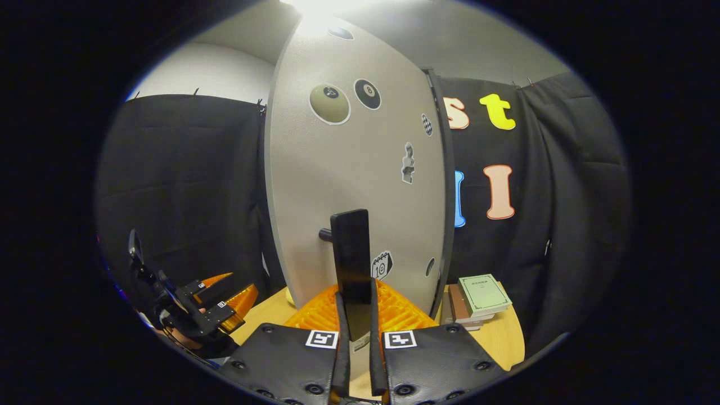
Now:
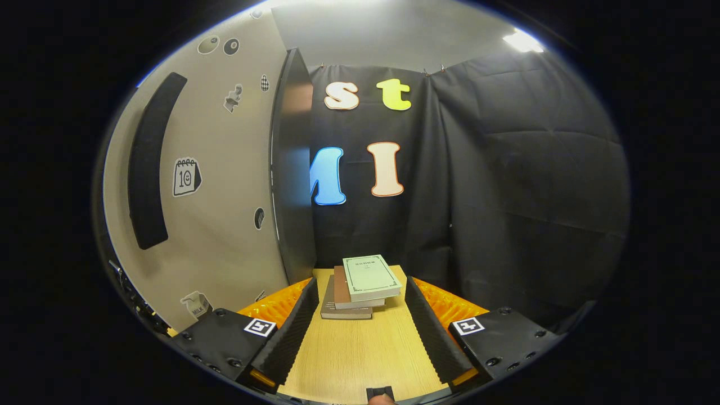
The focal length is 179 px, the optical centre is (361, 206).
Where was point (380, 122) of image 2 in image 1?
[492, 143]
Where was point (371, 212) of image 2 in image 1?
[483, 233]
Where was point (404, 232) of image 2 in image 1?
[509, 252]
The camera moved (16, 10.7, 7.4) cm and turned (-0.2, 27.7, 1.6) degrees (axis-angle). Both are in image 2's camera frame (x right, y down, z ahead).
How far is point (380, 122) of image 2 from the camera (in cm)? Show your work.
In image 1: (492, 143)
Lens distortion: too large to triangulate
Depth ≈ 82.6 cm
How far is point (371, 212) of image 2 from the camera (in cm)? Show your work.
In image 1: (483, 233)
Lens distortion: too large to triangulate
Depth ≈ 87.0 cm
